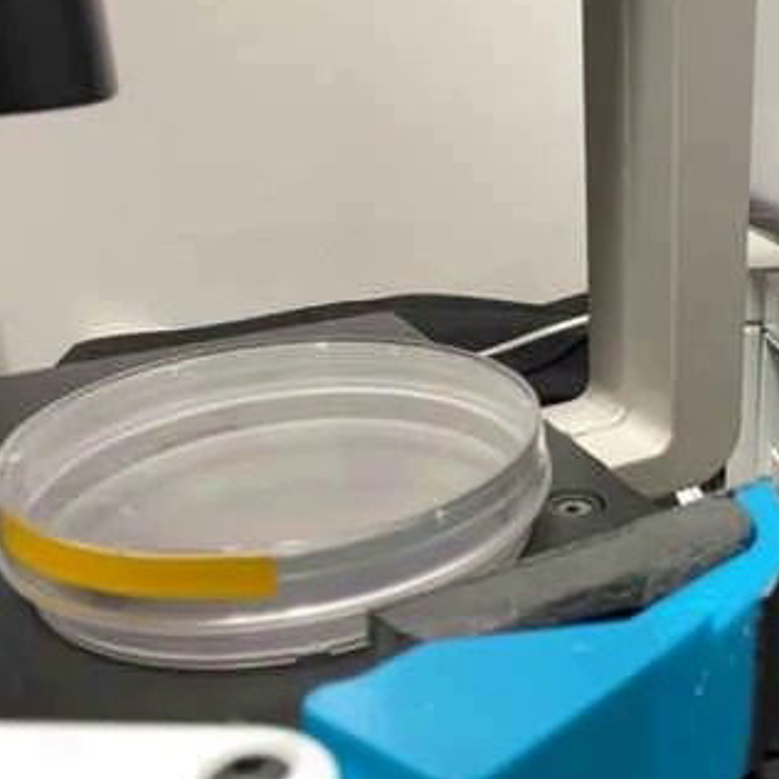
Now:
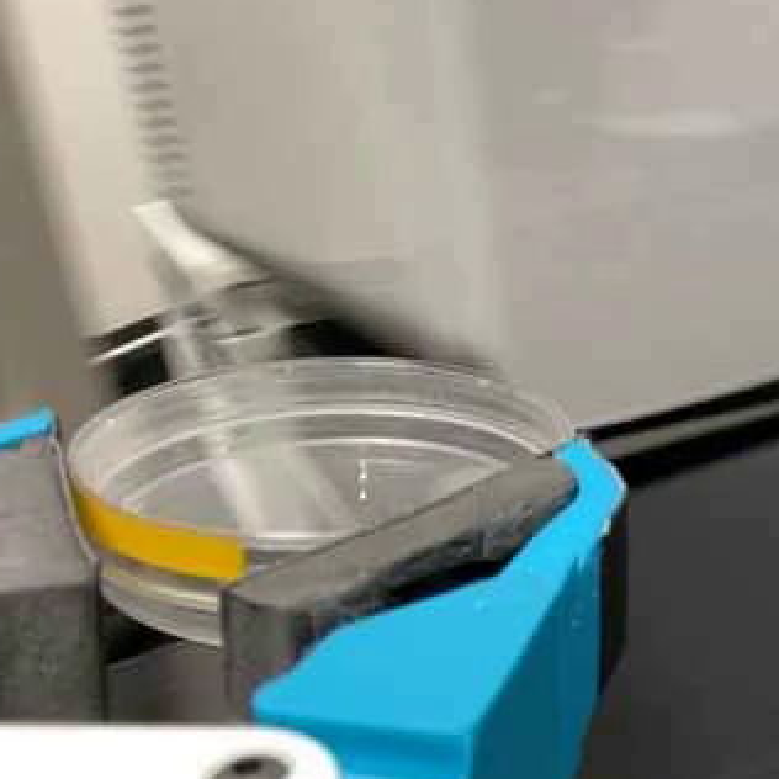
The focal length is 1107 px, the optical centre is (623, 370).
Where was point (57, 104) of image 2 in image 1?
out of view
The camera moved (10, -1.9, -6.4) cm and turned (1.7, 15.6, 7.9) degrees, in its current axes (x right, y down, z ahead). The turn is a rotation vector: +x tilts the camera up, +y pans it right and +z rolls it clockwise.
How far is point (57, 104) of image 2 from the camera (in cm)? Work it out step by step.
Same point in image 1: out of view, so can't triangulate
Estimated depth ≈ 71.2 cm
